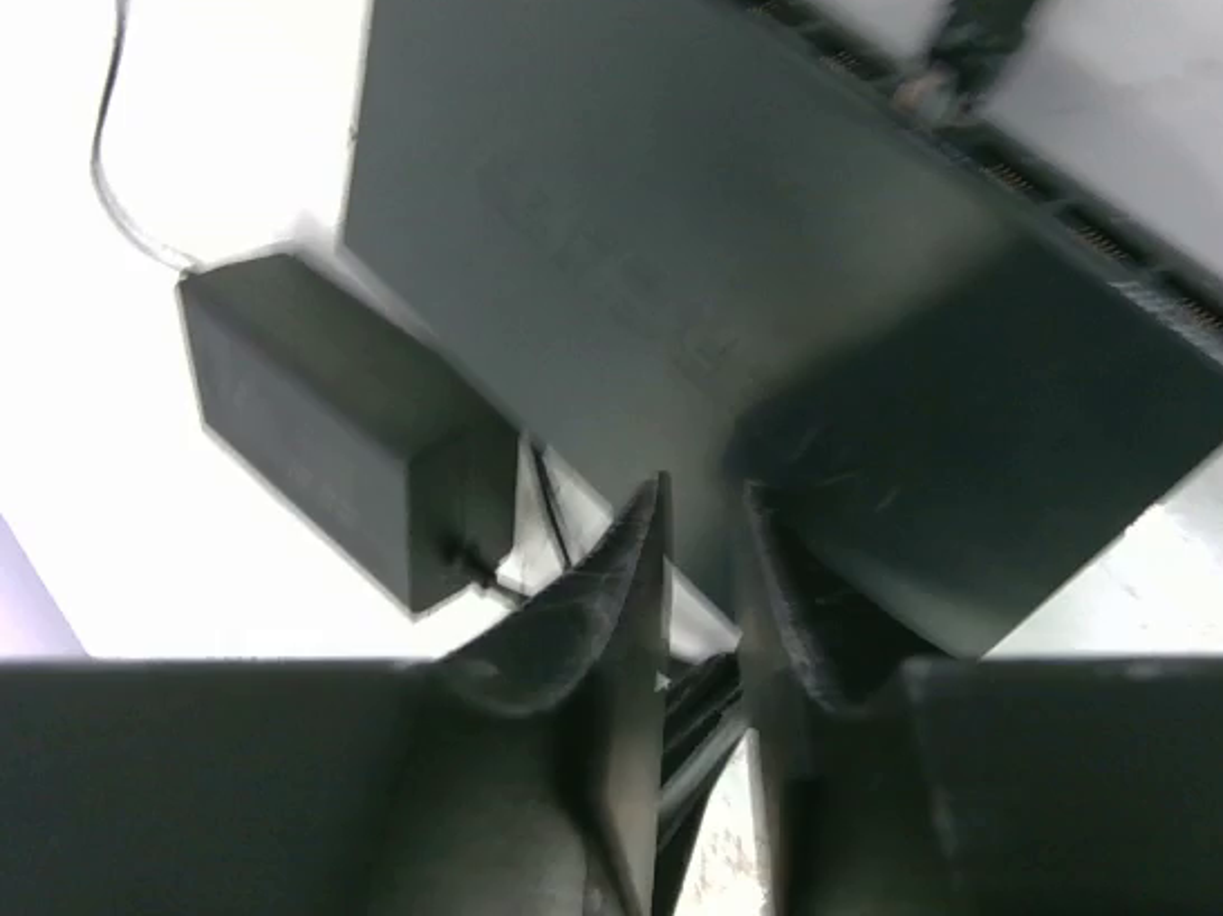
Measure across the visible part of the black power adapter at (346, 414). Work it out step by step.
True size ≈ 11.7 cm
Endpoints: (196, 276), (503, 558)
Size in the image = √((503 − 196)² + (558 − 276)²) = 417 px
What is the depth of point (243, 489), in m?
0.383
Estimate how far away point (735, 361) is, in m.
0.143
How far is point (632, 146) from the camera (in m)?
0.138
